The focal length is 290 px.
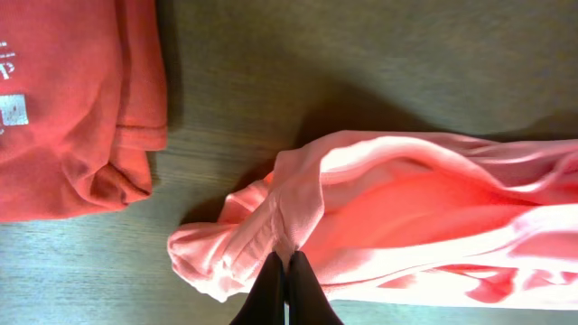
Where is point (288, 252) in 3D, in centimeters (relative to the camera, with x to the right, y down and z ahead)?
(-0.1, 2.8, 9.4)

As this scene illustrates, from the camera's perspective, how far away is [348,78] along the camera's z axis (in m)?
0.19

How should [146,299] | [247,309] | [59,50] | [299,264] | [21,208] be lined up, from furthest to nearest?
[146,299], [21,208], [59,50], [299,264], [247,309]

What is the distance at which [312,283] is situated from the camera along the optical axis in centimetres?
7.1

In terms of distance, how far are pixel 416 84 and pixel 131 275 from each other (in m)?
0.26

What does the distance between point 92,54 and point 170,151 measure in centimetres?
7.2

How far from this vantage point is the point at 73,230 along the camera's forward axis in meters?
0.21

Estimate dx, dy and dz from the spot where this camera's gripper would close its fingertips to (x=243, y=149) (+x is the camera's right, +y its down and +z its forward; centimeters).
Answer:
(-3.1, -4.3, 10.7)

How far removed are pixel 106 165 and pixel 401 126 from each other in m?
0.20

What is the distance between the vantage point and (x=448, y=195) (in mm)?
222

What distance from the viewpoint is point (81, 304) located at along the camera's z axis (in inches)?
9.47

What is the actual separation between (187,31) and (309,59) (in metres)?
0.07

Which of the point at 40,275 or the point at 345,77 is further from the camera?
the point at 40,275

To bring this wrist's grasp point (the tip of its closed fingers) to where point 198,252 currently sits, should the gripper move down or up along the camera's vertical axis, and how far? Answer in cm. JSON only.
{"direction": "down", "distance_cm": 3.1}

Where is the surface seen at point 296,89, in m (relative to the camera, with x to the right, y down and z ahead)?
(0.004, -0.048, 0.190)

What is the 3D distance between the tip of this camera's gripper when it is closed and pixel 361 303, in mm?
232

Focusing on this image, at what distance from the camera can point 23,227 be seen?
203 mm

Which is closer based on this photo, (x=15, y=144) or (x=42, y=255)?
(x=15, y=144)

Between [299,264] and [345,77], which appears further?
[345,77]

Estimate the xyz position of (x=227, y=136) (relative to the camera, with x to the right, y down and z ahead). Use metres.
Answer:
(-0.042, -0.018, 0.196)

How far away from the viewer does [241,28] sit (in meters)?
0.17

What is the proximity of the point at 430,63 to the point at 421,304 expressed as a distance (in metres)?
0.24

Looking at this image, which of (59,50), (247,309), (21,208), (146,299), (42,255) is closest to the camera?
(247,309)

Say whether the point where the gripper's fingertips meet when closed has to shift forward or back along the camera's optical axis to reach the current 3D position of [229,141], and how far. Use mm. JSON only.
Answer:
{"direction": "forward", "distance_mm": 103}

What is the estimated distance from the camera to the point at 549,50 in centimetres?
20.4

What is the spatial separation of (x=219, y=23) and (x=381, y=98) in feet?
0.38

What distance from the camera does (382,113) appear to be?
206mm
